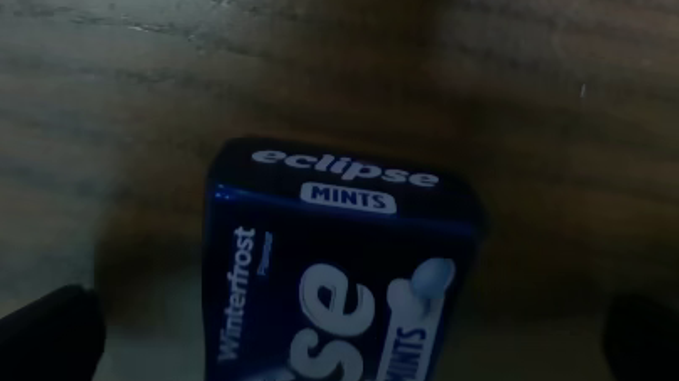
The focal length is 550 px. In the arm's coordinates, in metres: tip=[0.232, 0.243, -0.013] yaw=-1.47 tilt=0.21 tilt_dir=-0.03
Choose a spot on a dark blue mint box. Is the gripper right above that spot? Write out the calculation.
Dark blue mint box: at (328, 302)
Where the gripper would land: (361, 291)
Offset right in the image ≈ -0.005 m
Offset up in the image ≈ 0.012 m
Image right, in the arm's axes = (cos(yaw), sin(yaw)) = (cos(-1.47), sin(-1.47)) = (0.101, -0.995)
Image up, in the arm's axes = (-sin(yaw), cos(yaw)) = (0.995, 0.101)
Move = offset right × image right + offset up × image up = -0.005 × (0.101, -0.995) + 0.012 × (0.995, 0.101) = (0.011, 0.006) m
Goal = tip + move = (0.232, 0.243) + (0.011, 0.006) = (0.243, 0.249) m
Length of the move = √(0.011² + 0.006²) = 0.013 m
Lined up (within 0.02 m)? 0.013 < 0.02, so yes
